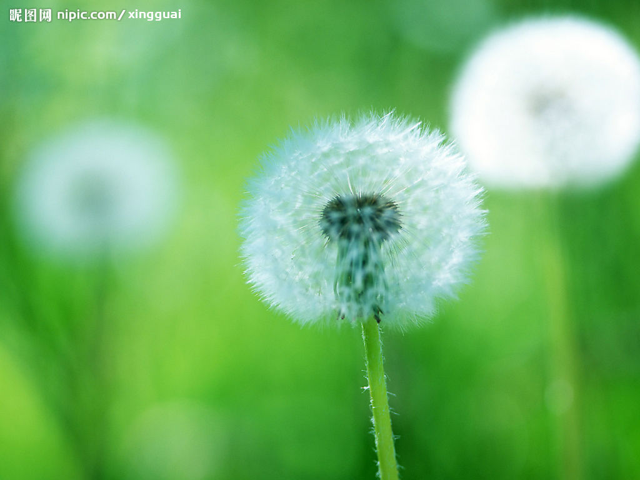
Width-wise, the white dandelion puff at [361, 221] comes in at 40 millimeters.
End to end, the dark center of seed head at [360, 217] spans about 13 millimeters.
